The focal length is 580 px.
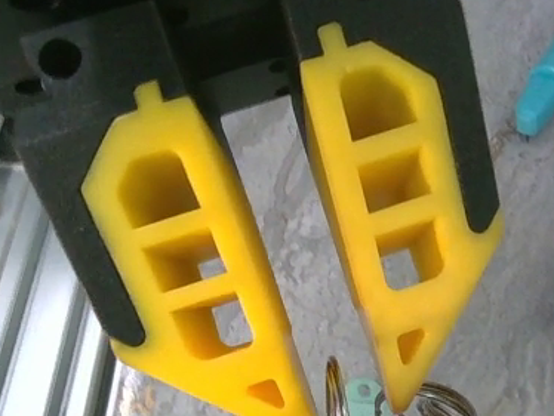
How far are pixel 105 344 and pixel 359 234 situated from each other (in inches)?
9.23

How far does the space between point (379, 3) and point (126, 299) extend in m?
0.059

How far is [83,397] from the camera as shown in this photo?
0.281 m

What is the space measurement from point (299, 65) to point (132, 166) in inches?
1.16

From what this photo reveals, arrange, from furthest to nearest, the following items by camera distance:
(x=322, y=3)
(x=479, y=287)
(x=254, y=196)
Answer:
(x=254, y=196)
(x=479, y=287)
(x=322, y=3)

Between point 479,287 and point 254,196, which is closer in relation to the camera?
point 479,287

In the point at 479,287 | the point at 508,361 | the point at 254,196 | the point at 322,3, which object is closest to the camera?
the point at 322,3

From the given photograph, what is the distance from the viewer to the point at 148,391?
0.916ft

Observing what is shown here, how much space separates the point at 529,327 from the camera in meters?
0.287

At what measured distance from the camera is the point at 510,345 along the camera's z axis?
28.3cm

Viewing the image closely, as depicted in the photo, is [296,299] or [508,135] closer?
[296,299]

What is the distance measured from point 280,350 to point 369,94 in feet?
0.144

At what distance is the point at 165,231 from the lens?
3.58 inches

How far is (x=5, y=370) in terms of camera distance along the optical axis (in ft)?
0.948

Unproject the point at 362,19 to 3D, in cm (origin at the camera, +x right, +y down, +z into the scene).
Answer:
(1.3, -2.8, 8.7)

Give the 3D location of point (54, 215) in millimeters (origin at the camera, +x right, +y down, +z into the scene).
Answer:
(-33, 1, 90)

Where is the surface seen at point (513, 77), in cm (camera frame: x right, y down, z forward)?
(15.6, -8.6, 37.4)

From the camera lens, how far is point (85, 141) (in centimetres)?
8.9

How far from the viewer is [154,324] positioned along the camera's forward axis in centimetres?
9.3

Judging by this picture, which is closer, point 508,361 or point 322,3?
point 322,3

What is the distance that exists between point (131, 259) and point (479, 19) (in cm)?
37.7

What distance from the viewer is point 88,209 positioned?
0.090 m

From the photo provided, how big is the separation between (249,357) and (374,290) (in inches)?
0.90
